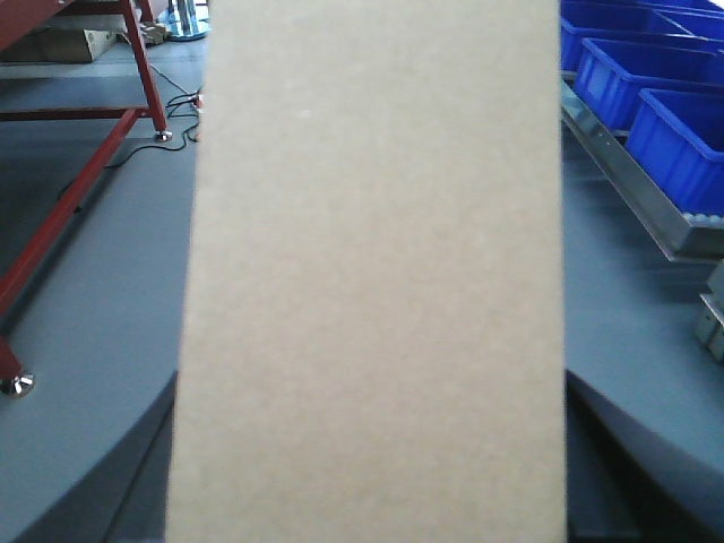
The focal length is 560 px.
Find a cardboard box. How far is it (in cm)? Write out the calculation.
Position in the image: (375, 250)
Edge pixels: (189, 271), (562, 271)
Apparent size = 562 - 189 = 373 px
Real size ≈ 5.0 cm
Distance = focal length · real size / apparent size = 560 · 5.0 / 373 = 7.5 cm
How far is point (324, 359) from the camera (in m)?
0.07
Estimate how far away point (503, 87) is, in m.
0.08
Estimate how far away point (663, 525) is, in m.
0.07
